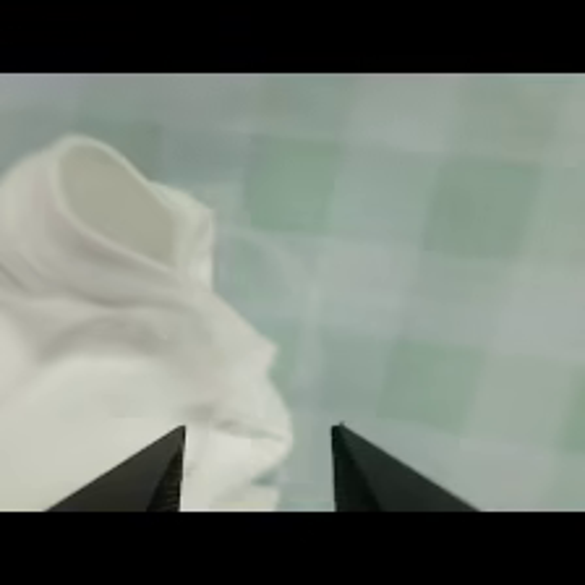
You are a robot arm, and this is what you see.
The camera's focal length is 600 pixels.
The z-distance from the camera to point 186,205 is 272 millimeters.
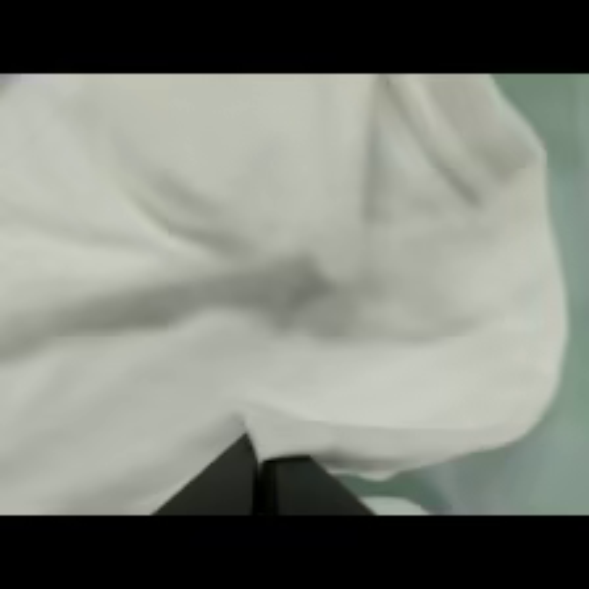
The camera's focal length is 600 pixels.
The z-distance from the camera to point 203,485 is 147 millimeters.
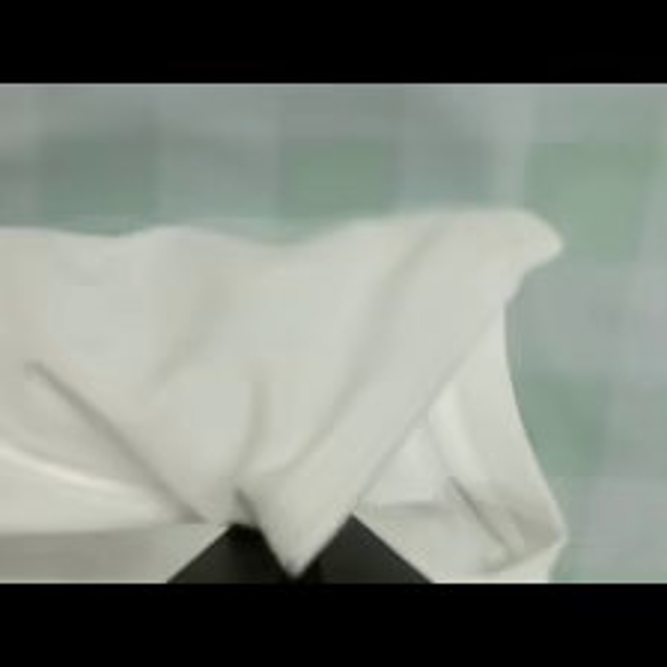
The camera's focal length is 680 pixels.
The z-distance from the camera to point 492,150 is 230 millimeters.
